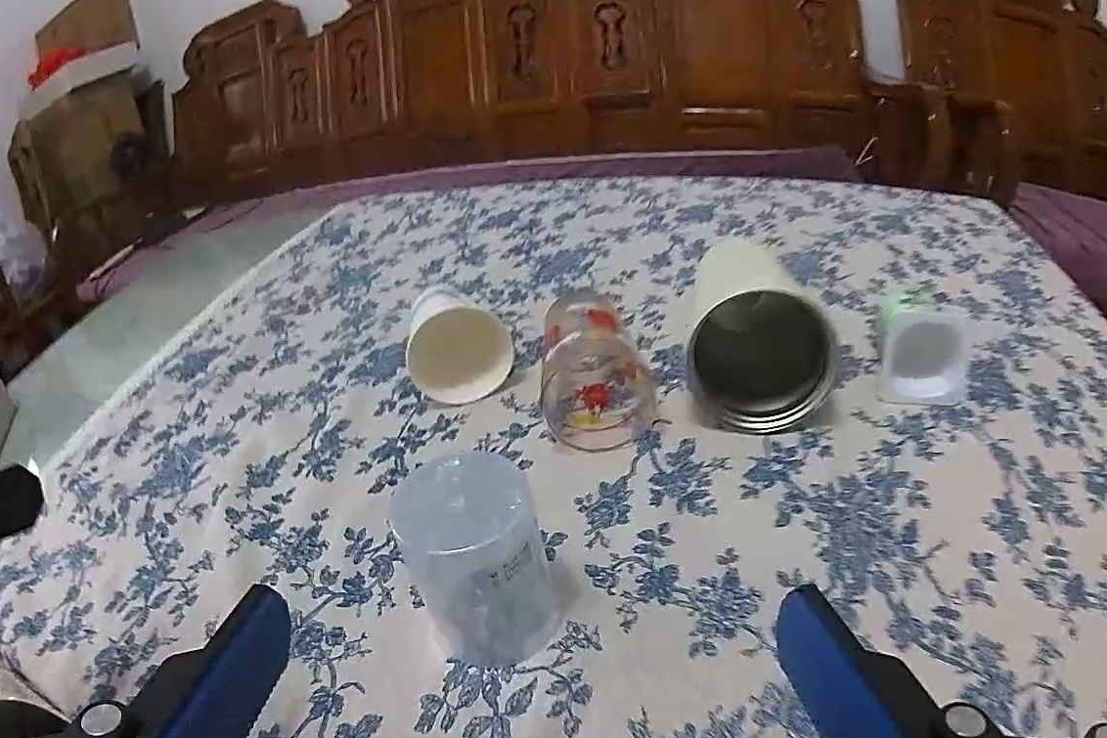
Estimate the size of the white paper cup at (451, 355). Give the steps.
Physical size ≈ 7.0 cm
Edge pixels: (428, 396), (480, 306)
Size in the image = √((480 − 428)² + (396 − 306)²) = 104 px
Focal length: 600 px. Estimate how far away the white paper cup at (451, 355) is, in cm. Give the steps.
Depth = focal length × physical size / size in the image = 600 × 7.0 / 104 = 40.4 cm
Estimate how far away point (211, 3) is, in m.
1.415
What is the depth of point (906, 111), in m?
0.758
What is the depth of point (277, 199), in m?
1.585
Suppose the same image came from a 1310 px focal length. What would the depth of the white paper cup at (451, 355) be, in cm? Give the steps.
Depth = focal length × physical size / size in the image = 1310 × 7.0 / 104 = 88.2 cm
